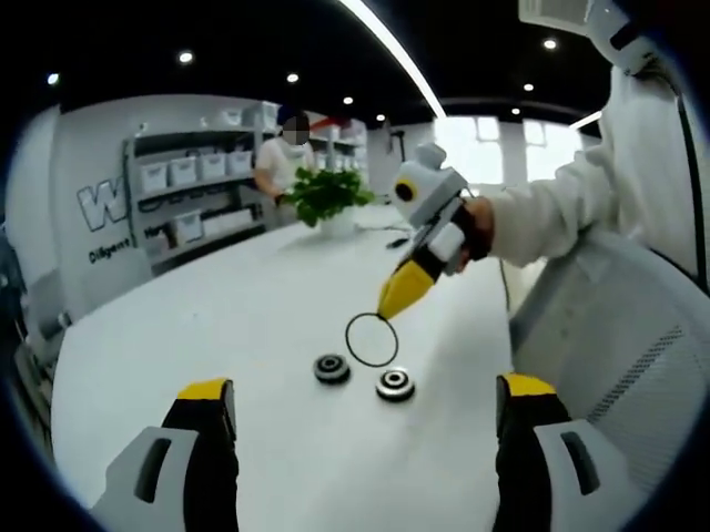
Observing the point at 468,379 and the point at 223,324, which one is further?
the point at 223,324

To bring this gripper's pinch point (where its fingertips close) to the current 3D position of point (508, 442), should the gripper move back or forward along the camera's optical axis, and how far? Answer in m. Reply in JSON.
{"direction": "back", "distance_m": 0.058}

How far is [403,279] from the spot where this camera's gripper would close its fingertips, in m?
0.09

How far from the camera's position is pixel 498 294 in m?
0.41

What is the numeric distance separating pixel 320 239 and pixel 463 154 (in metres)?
4.82

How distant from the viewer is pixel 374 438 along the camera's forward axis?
18.4 cm

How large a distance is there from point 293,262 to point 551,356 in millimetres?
693

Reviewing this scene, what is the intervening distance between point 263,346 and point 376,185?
206.24 inches

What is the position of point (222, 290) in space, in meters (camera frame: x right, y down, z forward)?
(-0.369, 0.049, 0.549)

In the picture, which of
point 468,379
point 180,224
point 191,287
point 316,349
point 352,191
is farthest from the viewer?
point 180,224

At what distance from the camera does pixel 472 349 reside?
11.20 inches

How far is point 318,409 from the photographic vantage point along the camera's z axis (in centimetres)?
22.1

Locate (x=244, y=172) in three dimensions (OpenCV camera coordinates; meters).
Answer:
(-1.200, -1.032, 2.063)

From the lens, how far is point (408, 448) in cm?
16.8

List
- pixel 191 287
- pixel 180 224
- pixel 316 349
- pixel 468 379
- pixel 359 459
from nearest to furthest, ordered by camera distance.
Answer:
pixel 359 459, pixel 468 379, pixel 316 349, pixel 191 287, pixel 180 224

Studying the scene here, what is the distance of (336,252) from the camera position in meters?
0.77

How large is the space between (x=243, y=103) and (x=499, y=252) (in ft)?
11.71

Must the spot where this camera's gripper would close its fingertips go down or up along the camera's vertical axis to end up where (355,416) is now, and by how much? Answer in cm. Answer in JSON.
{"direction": "down", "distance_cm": 8.9}

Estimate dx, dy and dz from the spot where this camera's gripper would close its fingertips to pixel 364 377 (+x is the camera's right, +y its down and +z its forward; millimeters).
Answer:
(0, 67, 149)

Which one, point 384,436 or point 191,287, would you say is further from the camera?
point 191,287

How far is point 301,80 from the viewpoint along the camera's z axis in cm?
274.7

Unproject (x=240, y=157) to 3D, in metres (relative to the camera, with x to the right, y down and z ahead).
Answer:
(-1.226, -1.162, 1.964)

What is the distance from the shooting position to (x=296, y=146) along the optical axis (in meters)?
1.49

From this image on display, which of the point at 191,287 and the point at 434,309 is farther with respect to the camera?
the point at 191,287

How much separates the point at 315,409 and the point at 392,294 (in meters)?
0.15

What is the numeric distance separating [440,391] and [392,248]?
55.9 centimetres

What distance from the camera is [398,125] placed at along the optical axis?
4.77 meters
